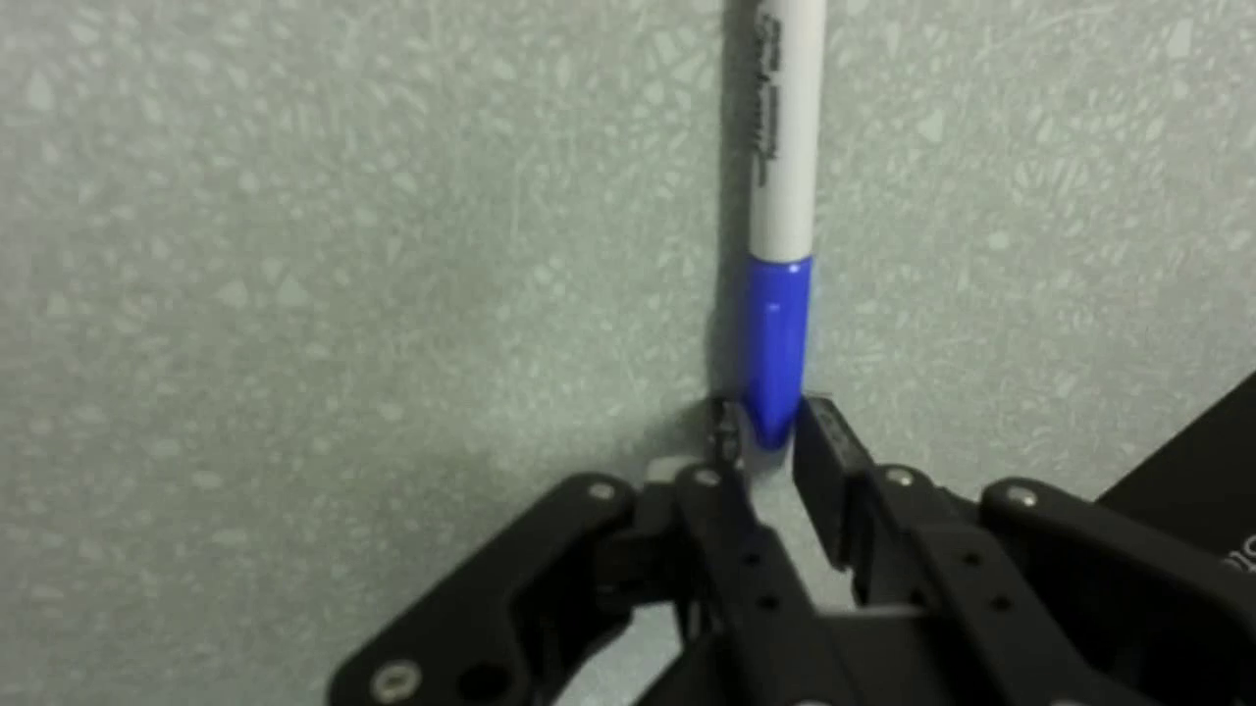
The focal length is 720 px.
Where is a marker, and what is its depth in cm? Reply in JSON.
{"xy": [773, 258], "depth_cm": 14.2}
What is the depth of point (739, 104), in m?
0.132
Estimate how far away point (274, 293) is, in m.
0.130
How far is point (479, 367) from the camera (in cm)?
14.9
